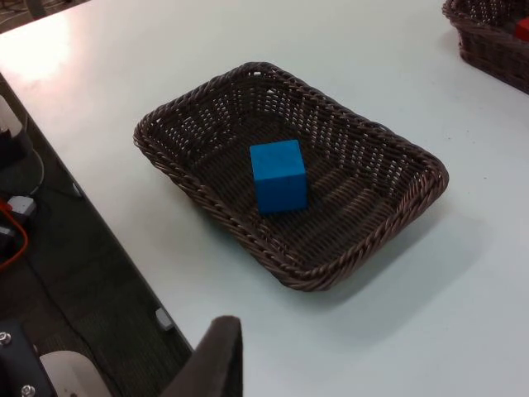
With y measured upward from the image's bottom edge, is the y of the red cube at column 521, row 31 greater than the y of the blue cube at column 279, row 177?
yes
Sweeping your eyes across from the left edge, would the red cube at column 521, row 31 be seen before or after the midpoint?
after
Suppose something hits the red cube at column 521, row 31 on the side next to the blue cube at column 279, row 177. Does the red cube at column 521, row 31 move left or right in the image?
right
